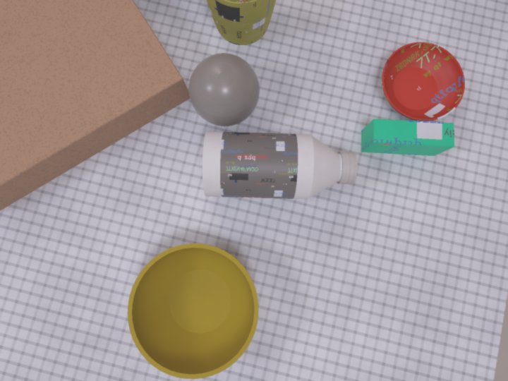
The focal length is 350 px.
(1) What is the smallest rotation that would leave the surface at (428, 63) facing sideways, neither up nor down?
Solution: approx. 56 degrees
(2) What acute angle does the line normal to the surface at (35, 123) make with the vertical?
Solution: approx. 0 degrees
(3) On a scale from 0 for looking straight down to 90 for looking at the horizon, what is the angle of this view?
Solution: approx. 8 degrees
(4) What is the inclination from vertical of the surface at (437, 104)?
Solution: approx. 58 degrees
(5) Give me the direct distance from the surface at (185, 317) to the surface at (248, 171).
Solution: approx. 15.2 cm
